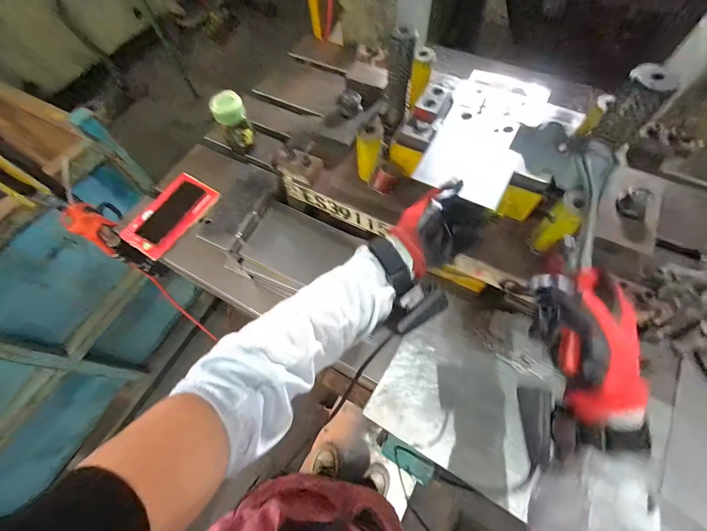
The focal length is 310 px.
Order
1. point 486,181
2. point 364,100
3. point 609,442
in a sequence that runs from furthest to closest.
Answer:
point 364,100 → point 486,181 → point 609,442

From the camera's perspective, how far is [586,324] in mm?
266

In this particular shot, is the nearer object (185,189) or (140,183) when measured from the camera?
(185,189)

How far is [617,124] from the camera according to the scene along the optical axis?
0.381 meters

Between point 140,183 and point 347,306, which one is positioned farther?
point 140,183

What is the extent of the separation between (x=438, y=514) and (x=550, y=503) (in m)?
1.073

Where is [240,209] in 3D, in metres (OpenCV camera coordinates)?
(-0.206, -0.102, 0.573)

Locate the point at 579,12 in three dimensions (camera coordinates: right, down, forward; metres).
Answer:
(1.185, -1.322, 1.644)

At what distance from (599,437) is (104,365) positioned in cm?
143.2

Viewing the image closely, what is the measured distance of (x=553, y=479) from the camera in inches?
11.38

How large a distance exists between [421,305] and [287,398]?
16.4 cm

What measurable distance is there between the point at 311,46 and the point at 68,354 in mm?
1365

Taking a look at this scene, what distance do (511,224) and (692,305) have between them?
354mm

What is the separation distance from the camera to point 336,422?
50.23 inches

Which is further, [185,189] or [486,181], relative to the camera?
[185,189]

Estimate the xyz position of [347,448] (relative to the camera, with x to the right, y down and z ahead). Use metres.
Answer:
(-0.020, 0.721, 1.240)

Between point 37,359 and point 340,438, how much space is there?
1034 millimetres

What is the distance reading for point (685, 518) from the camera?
0.460 m

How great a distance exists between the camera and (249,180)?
57.0 centimetres

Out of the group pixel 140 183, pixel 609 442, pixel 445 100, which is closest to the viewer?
pixel 609 442

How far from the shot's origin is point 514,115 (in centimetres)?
48.5

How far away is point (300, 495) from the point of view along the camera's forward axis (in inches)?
18.53

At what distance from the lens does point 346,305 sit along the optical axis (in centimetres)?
31.2
